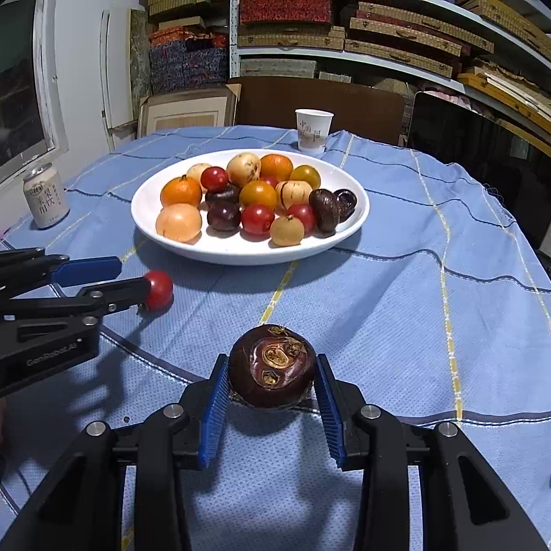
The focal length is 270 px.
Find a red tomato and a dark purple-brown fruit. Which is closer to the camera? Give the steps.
Red tomato: at (159, 295), depth ≈ 17.7 cm
Dark purple-brown fruit: at (272, 363), depth ≈ 10.8 cm
Comparison: 10.8 < 17.7
Closer to the camera: dark purple-brown fruit
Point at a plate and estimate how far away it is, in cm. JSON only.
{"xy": [263, 252], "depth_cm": 18.3}
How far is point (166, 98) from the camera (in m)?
1.122
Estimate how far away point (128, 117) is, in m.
1.173
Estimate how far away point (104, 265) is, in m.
0.169
